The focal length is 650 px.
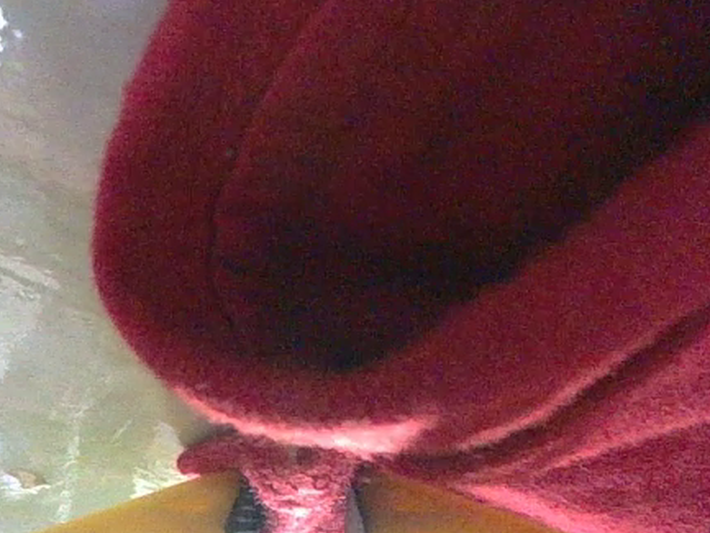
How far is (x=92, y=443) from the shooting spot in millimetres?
82

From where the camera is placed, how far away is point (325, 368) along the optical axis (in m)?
0.066

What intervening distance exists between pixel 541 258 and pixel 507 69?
18 mm

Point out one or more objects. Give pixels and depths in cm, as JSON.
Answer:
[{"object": "red t-shirt", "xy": [505, 161], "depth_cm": 6.0}]

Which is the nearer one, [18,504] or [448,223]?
[448,223]

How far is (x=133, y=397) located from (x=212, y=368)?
20mm

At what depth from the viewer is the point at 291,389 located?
6.1 centimetres

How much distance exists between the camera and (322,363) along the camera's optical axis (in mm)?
67

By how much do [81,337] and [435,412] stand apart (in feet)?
0.127

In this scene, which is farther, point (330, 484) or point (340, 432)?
point (330, 484)

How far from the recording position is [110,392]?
7.5 centimetres

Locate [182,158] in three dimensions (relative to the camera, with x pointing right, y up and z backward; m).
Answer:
(-0.015, 0.009, -0.054)

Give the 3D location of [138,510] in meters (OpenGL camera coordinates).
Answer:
(-0.026, -0.029, -0.074)

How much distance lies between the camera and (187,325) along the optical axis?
6.2 cm

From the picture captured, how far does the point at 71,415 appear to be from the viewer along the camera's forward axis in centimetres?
7.8

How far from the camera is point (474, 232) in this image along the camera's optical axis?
6.3 cm
